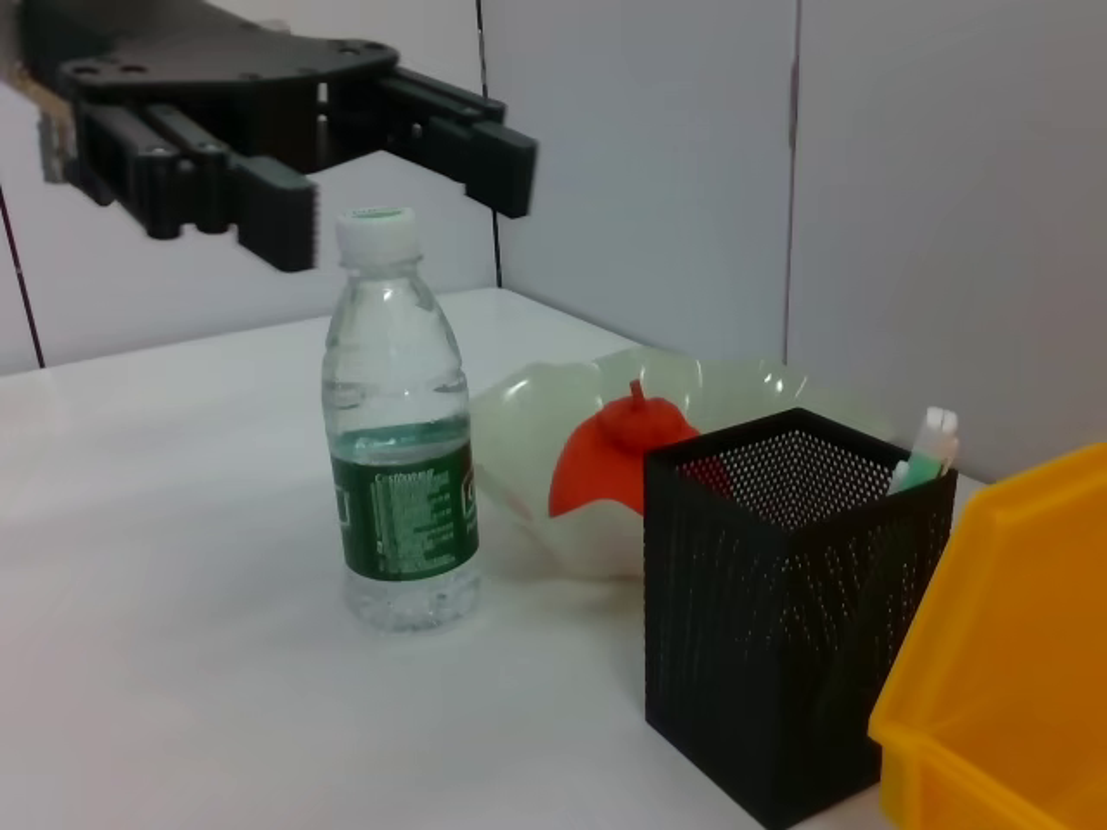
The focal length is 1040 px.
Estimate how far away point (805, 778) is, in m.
0.332
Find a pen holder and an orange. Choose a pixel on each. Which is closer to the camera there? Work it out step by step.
Pen holder: at (787, 606), depth ≈ 30.3 cm
Orange: at (609, 457), depth ≈ 48.8 cm
Compare the depths: 30.3 < 48.8
Closer to the camera: pen holder
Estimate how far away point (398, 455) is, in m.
0.417
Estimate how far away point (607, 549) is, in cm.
45.4
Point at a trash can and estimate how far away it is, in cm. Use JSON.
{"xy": [1021, 694], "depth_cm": 30.9}
